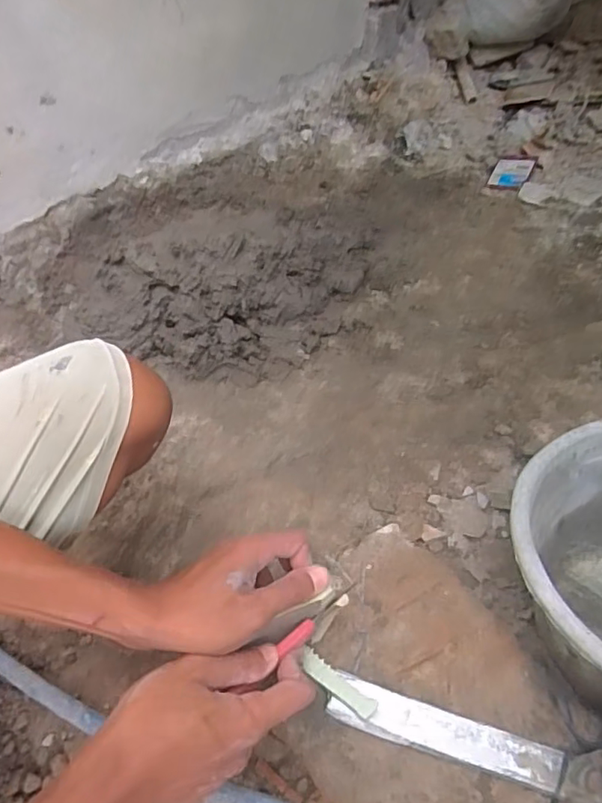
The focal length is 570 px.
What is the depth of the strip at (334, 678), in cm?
44.4
